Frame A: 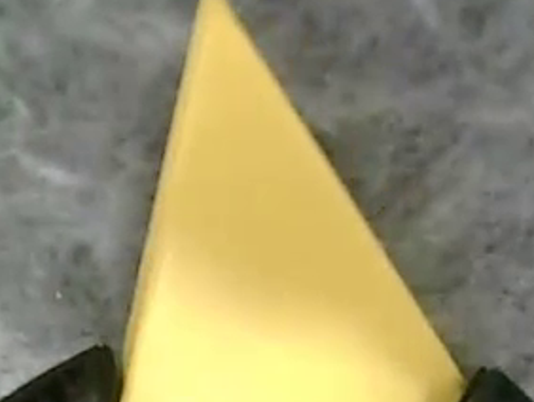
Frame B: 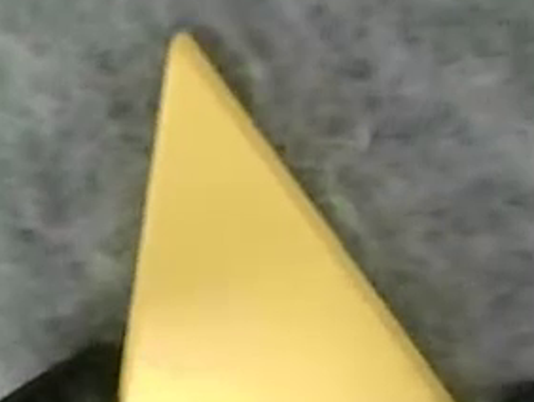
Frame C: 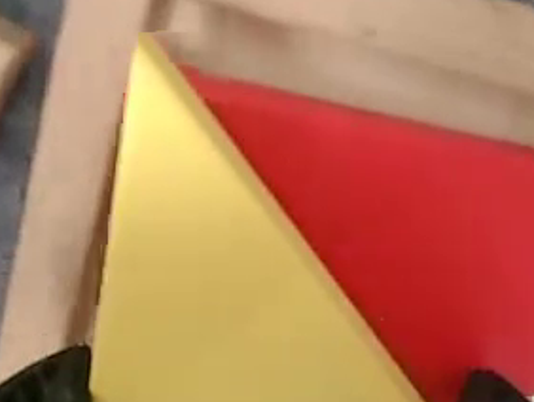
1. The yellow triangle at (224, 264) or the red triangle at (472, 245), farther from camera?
red triangle
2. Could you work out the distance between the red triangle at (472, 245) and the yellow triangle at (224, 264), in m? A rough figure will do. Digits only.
0.04
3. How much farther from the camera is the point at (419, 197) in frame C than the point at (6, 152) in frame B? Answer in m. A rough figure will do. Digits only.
0.02
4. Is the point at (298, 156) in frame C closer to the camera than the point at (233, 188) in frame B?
No
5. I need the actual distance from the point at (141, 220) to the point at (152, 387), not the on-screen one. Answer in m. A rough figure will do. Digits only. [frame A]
0.02
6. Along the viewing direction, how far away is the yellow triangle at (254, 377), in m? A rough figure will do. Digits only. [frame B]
0.11
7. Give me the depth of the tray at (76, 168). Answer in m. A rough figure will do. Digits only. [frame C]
0.12
